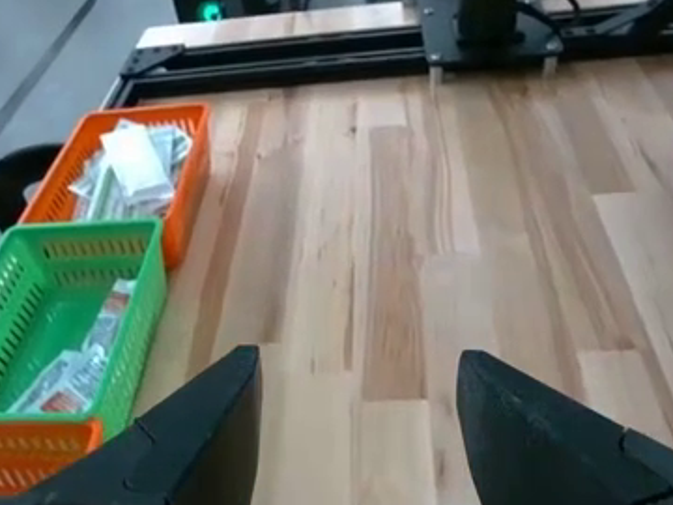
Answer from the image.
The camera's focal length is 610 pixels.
The surface at (642, 77) or the surface at (492, 270): which one is nearer the camera?
Answer: The surface at (492, 270)
What distance separates the surface at (550, 77) from the camera?
Answer: 58.2 cm
The surface at (143, 447) and the surface at (53, 223): how much farther off is the second one?
Answer: 33.6 cm
how far away is the surface at (133, 193) from the camera in this shot
Answer: 43.5 cm
Q: distance between the surface at (133, 193) and the surface at (53, 223)?
Answer: 6.0 cm
What depth does the camera see the surface at (494, 144) at?
Answer: 51.5 cm
